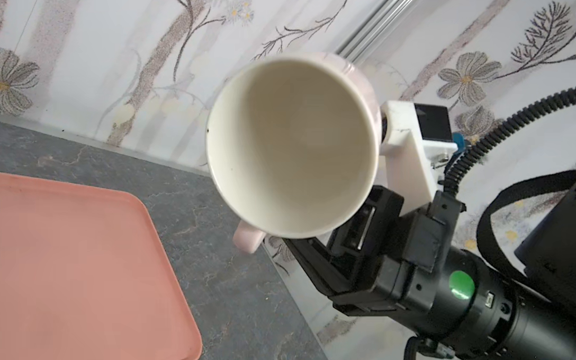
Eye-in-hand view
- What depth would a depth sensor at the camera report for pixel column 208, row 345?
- 485 millimeters
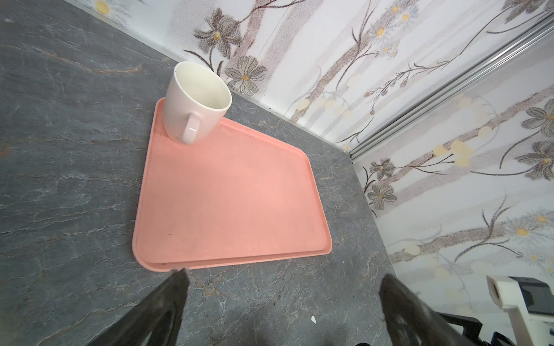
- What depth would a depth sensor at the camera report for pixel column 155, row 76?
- 353 millimeters
